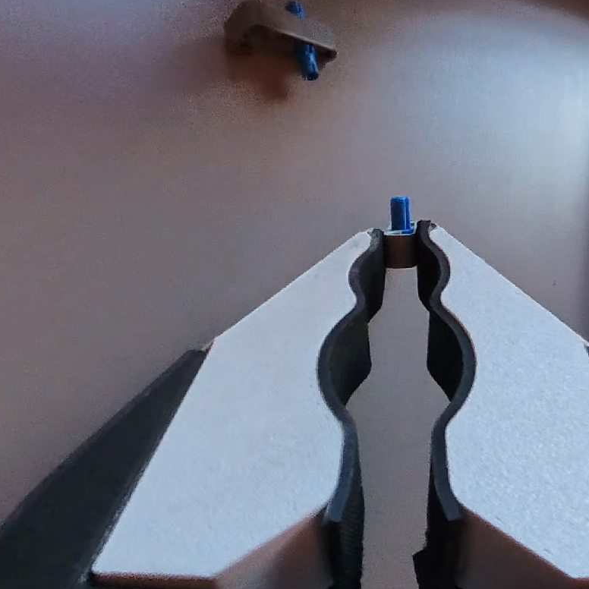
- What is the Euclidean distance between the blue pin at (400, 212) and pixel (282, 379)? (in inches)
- 2.7 in
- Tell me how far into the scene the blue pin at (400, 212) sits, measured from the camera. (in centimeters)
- 14.4 cm
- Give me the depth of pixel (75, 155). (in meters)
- 0.159 m
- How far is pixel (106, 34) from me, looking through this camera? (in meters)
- 0.170 m
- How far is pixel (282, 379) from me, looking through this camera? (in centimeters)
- 9.2 cm
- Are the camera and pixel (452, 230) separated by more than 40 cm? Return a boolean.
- false
